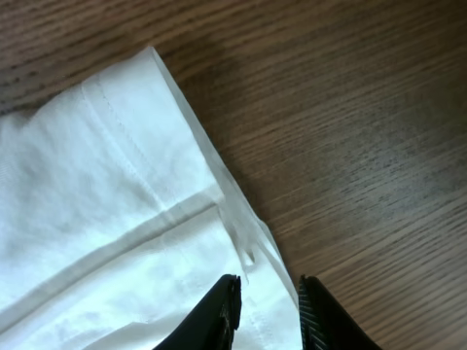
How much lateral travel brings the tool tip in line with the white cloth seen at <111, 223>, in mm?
Left: 65 millimeters.
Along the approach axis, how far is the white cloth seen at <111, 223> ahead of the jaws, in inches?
1.5 inches.
